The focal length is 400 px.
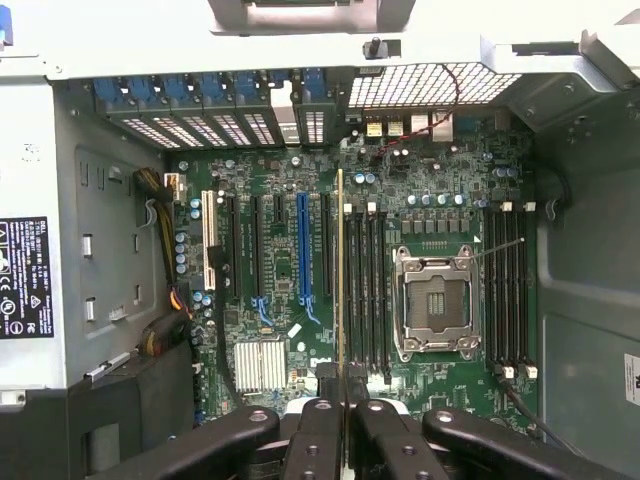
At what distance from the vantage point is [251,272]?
353 millimetres

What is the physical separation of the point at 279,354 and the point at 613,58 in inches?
12.09

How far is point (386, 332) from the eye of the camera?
1.158ft

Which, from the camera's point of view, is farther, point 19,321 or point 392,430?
point 19,321

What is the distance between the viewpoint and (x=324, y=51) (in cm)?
20.1

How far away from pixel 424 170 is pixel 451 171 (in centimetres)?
2.4

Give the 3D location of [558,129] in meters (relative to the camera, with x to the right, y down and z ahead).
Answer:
(0.179, -0.086, 0.291)

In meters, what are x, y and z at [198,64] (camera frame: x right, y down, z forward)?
(-0.062, -0.092, 0.200)

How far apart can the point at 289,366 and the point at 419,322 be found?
12.3cm

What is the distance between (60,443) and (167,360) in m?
0.09

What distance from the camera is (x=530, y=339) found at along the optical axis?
352mm

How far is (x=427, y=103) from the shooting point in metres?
0.31

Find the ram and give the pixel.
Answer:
[341,271]

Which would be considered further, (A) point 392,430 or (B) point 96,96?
(B) point 96,96

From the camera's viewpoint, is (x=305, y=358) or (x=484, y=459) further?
(x=305, y=358)

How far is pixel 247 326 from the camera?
355 millimetres

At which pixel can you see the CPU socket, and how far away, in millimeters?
(435, 299), 351 millimeters

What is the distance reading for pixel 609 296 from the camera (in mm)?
268

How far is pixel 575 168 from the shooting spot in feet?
0.98
